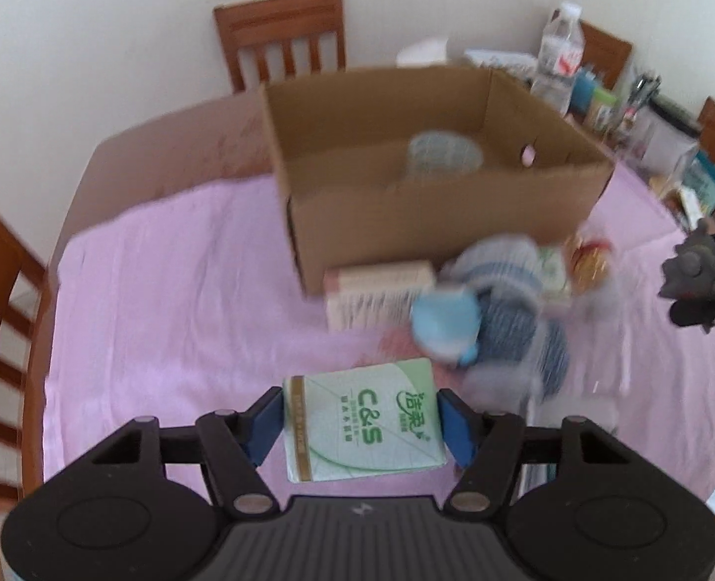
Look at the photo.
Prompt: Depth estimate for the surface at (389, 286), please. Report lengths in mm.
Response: 261 millimetres

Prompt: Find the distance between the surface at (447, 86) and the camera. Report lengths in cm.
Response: 39 centimetres

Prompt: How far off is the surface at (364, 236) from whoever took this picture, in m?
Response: 0.25 metres

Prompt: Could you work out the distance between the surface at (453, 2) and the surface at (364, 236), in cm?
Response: 128 centimetres

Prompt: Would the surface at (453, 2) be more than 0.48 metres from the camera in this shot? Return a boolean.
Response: true

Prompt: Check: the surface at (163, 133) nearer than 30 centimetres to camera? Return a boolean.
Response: false

